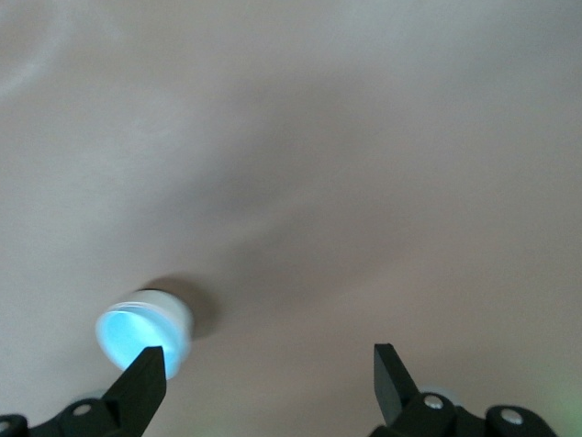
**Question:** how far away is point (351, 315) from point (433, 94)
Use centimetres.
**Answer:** 30.4 centimeters

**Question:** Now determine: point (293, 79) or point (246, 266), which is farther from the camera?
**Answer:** point (246, 266)

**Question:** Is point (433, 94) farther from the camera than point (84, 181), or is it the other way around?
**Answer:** point (84, 181)

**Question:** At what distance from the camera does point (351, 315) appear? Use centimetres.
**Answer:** 49.8 centimeters

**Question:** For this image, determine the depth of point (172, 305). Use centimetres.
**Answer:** 49.8 centimeters

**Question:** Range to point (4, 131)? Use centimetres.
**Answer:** 44.2 centimeters

